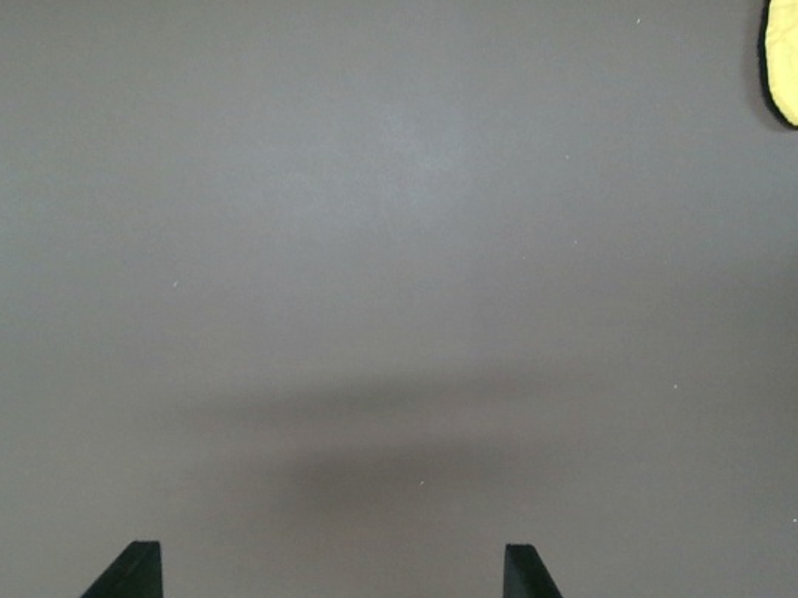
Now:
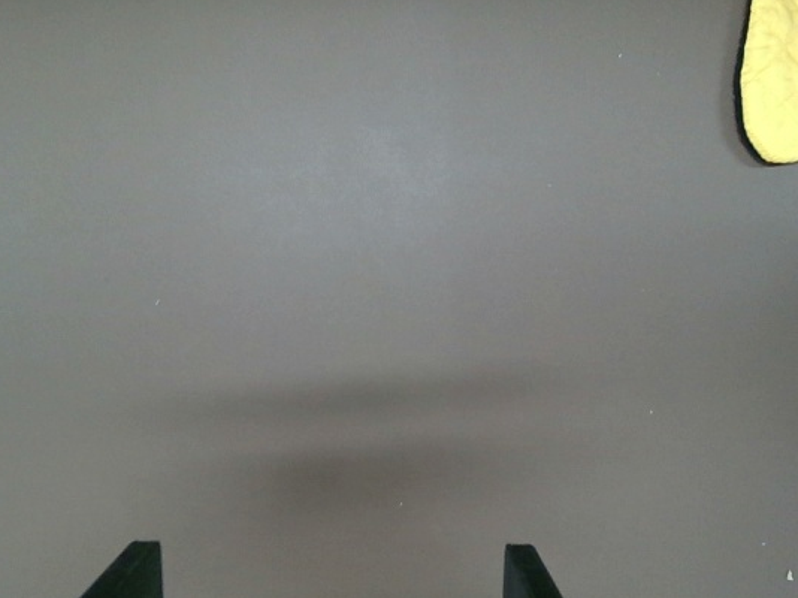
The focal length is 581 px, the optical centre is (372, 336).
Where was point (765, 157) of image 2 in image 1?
[793, 121]
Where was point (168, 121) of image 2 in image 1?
[181, 102]
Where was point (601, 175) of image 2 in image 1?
[620, 145]
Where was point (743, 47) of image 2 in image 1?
[768, 6]
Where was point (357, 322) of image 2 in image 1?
[375, 299]
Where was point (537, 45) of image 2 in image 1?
[552, 13]
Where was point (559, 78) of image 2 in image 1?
[576, 46]
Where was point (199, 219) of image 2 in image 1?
[214, 199]
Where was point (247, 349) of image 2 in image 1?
[265, 329]
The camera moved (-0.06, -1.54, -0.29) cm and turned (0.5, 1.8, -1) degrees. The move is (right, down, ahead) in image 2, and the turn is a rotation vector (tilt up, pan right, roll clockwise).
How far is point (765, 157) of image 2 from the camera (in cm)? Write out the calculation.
In image 1: (793, 121)
Lens distortion: small
Without the rotation = (793, 121) rotated by (-0.5, -1.8, 1) degrees = (768, 138)
Parallax in y = 138 - 157 = -19 px
Pixels from centre = 138 - 336 = -198 px
Depth = (focal length × move down - pixels from centre × move ahead) / parallax = (581 × (-1.54) - (-198) × (-0.29)) / (-19) = (-894.74 - 57.42) / (-19) = -952.16 / (-19) = 50.1 cm
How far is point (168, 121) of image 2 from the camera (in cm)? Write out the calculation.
In image 1: (181, 102)
Lens distortion: small
Without the rotation = (181, 102) rotated by (-0.5, -1.8, 1) degrees = (165, 102)
Parallax in y = 102 - 121 = -19 px
Pixels from centre = 102 - 336 = -234 px
Depth = (focal length × move down - pixels from centre × move ahead) / parallax = (581 × (-1.54) - (-234) × (-0.29)) / (-19) = (-894.74 - 67.86) / (-19) = -962.6 / (-19) = 50.7 cm
